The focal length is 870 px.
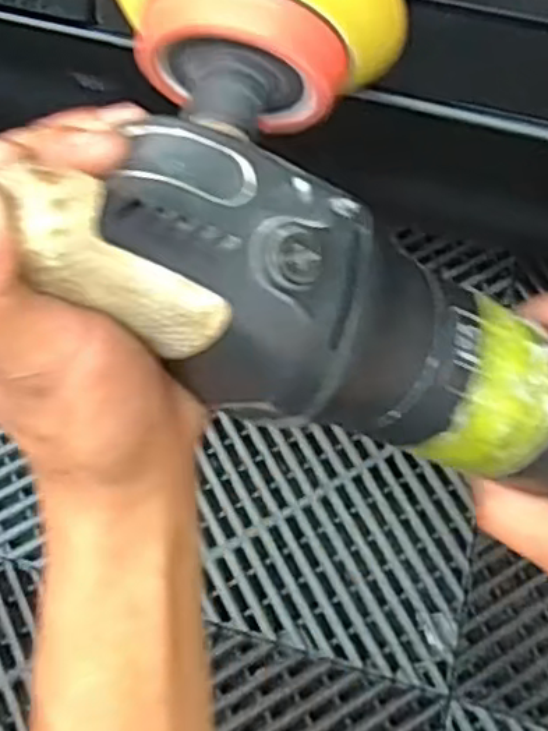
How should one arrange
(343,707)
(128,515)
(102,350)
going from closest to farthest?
(102,350)
(128,515)
(343,707)

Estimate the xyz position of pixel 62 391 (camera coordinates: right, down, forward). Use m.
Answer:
(-0.056, 0.006, 0.234)

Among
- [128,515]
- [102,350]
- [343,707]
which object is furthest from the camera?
[343,707]

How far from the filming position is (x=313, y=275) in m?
0.253

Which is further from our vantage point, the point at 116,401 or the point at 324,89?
the point at 324,89

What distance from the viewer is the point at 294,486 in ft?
1.997

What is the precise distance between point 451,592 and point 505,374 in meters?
0.323

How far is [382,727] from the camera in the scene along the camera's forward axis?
1.868 ft

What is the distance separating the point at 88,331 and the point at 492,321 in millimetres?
144

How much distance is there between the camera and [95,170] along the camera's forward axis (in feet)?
0.780

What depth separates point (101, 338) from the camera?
0.781 ft

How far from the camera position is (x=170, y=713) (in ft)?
0.961

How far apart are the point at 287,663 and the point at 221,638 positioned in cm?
4.4

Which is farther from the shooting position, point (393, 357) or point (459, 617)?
point (459, 617)

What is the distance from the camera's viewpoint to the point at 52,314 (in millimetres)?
227

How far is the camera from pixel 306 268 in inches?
9.86

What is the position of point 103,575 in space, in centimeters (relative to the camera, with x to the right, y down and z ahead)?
(-5.1, 6.0, 27.6)

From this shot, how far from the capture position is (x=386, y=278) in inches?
10.89

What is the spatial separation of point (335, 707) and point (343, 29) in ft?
1.424

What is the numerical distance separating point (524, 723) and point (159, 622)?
0.368 meters

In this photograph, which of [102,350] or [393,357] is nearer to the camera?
[102,350]

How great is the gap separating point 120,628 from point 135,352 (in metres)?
0.085

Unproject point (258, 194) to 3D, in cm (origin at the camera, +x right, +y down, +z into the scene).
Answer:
(-0.4, -5.0, 25.1)
